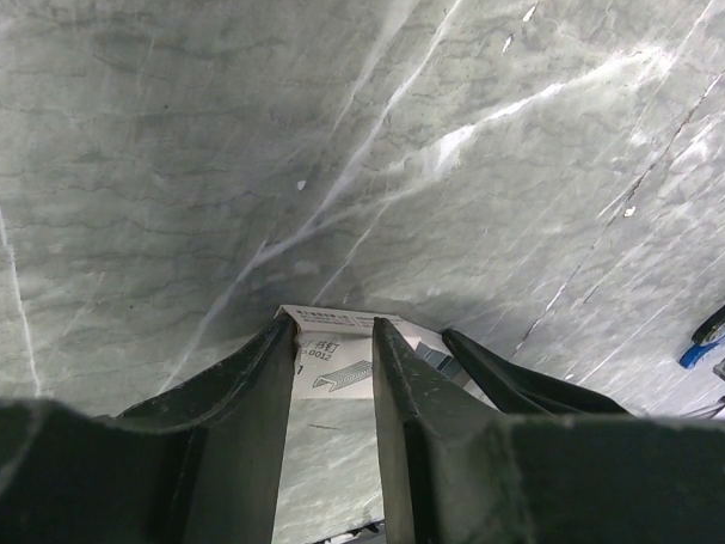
Operator: distance from camera to the point at 282,92, in millimetres?
Robot: 106 mm.
Operator: distance from camera to the point at 397,267, in millimetres?
Robot: 163 mm.
Operator: distance from camera to the point at 358,31, in millimetres?
Robot: 106 mm.
Operator: distance from camera to the point at 447,185, in millimetres?
Robot: 149 mm.
Operator: distance from camera to the point at 553,128, in millimetres?
Robot: 155 mm.
